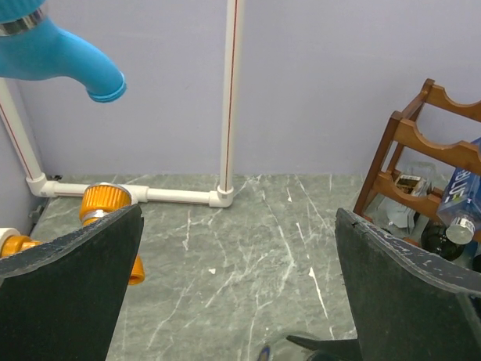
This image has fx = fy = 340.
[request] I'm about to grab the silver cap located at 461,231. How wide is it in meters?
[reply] ~0.034 m
